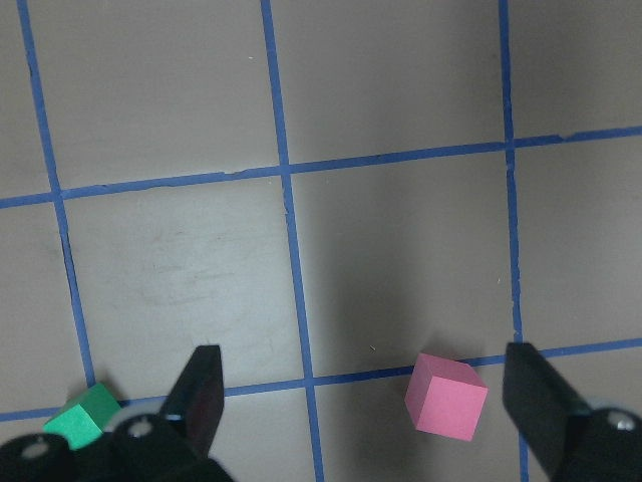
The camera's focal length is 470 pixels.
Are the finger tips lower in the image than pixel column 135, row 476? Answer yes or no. No.
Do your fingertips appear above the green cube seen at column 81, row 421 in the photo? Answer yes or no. Yes.
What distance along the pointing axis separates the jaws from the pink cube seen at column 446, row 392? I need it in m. Looks like 0.286 m.
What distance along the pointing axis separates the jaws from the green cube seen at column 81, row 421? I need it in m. Looks like 0.271 m.
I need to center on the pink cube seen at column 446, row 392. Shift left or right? Right.
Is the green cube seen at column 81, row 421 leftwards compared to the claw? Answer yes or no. yes
